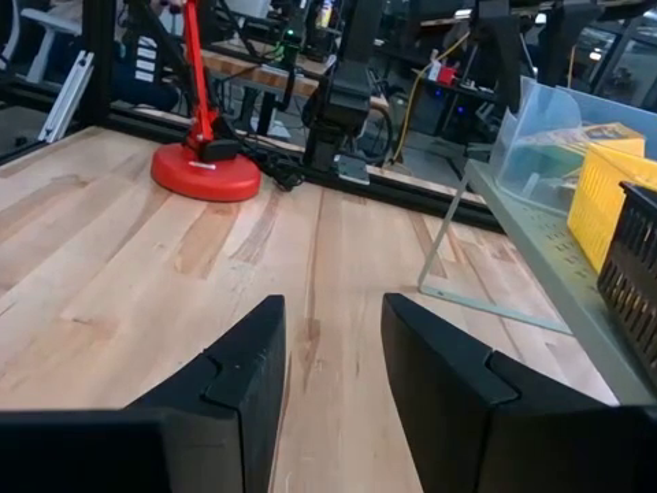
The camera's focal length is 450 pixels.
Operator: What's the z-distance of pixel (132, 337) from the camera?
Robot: Somewhere near 0.322m.
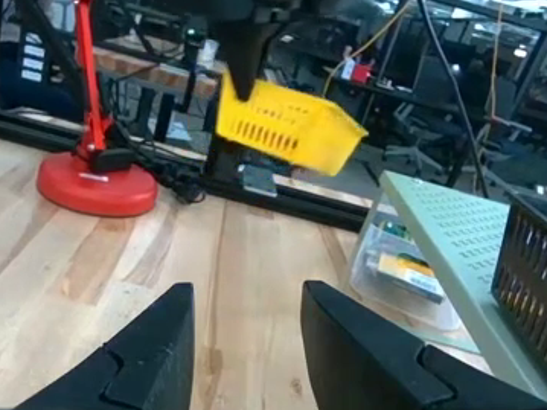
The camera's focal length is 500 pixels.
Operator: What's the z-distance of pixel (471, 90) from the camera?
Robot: Somewhere near 4.419m.
